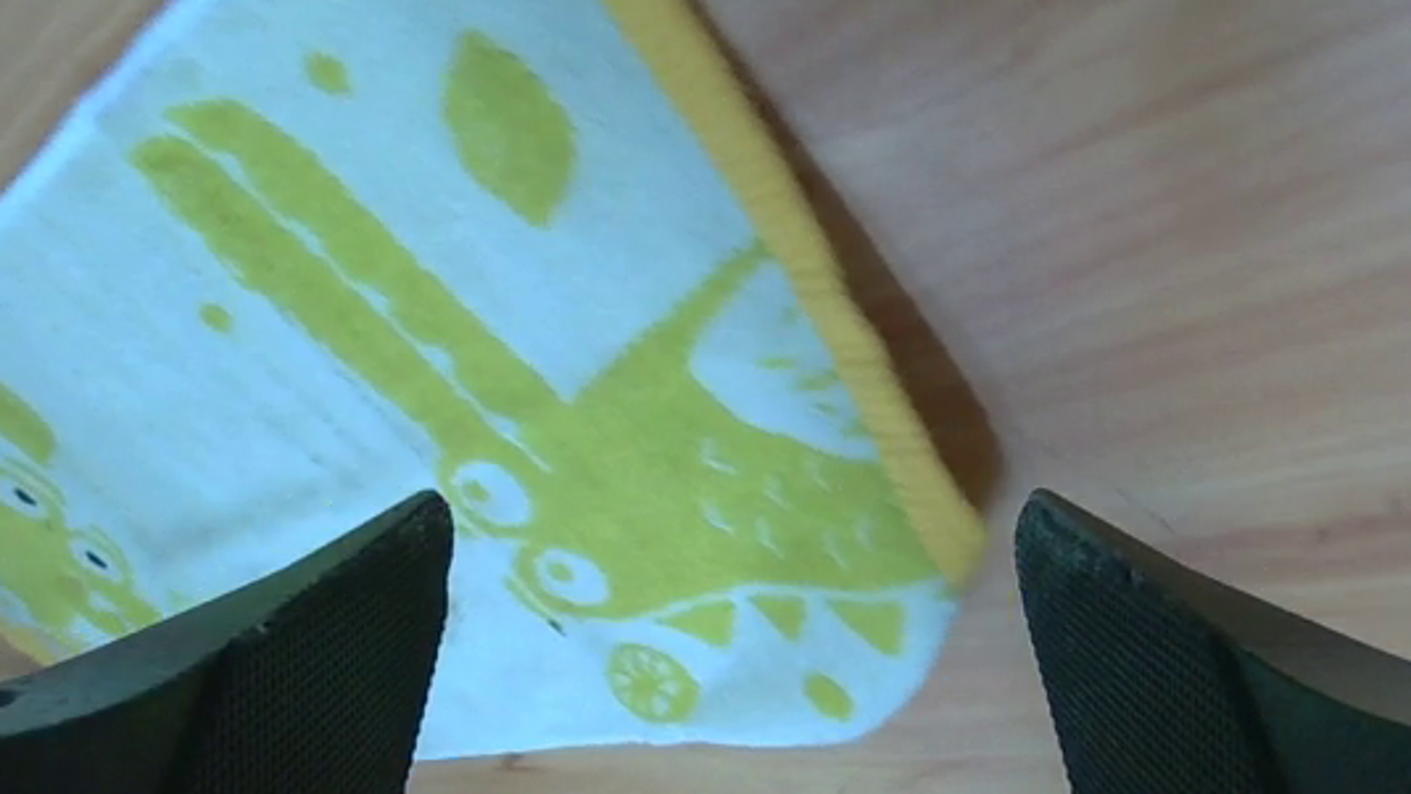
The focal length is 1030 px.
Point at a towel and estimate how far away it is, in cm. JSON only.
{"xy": [423, 207], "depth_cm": 22.6}
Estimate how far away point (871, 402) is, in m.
0.219
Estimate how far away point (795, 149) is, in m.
0.188
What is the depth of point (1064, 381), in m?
0.201
